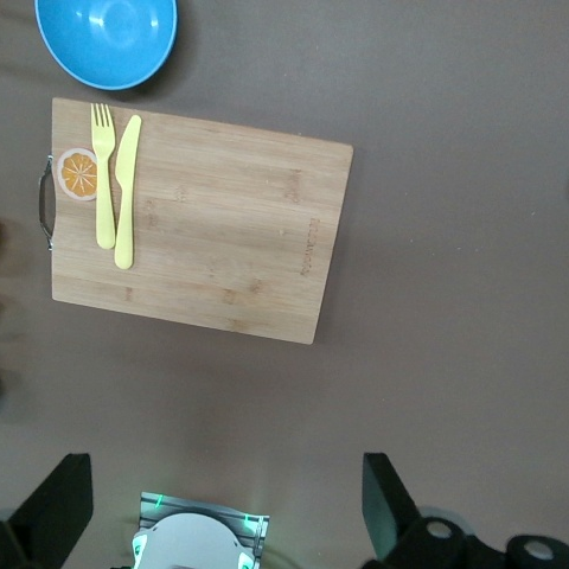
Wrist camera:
Prompt: Determine the axial distance between the fingertips and the orange located at 76,168.
1) 11.1cm
2) 20.0cm
3) 36.3cm
Response: 3)

Prompt: What direction, left or right, puts the gripper in line with the orange located at 76,168?
1) right
2) left
Response: 2)

Prompt: up or down, gripper frame, gripper line to the orange located at 76,168, how far
1) 16.6cm down
2) 16.6cm up
Response: 2)

